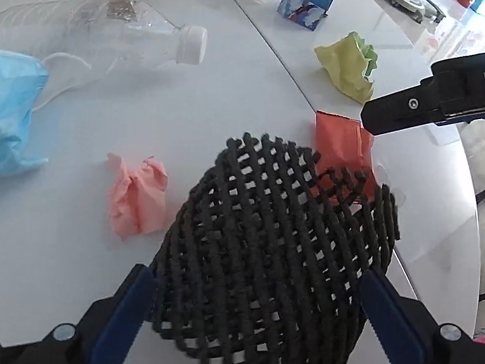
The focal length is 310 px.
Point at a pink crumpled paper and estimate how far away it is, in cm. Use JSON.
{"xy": [138, 194], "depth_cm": 16.9}
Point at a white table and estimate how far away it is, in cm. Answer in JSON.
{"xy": [15, 266], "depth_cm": 14.9}
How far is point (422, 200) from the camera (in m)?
0.233
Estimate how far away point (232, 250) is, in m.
0.127
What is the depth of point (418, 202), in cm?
23.1
